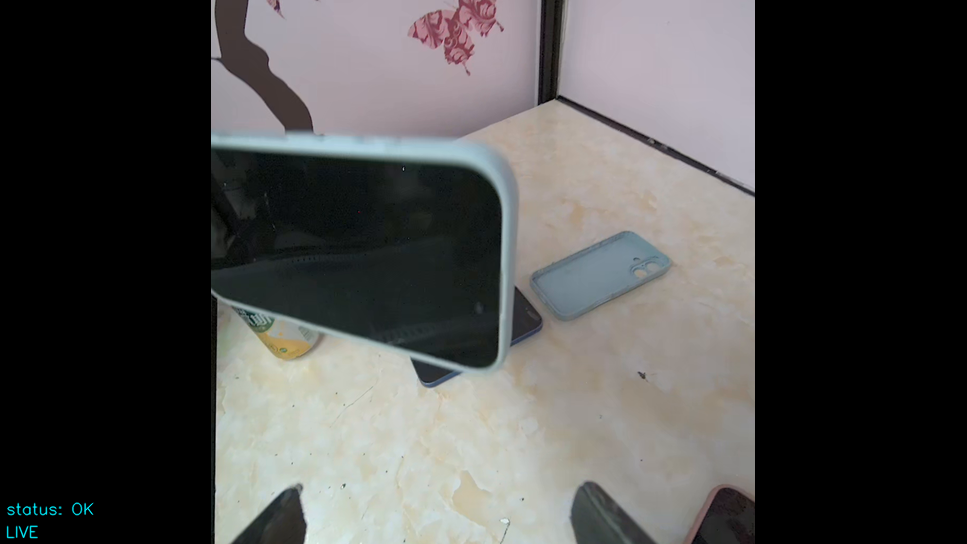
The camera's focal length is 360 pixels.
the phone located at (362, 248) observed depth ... 115 millimeters.
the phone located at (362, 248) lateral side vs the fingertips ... Left.
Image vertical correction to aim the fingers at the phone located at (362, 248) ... Up.
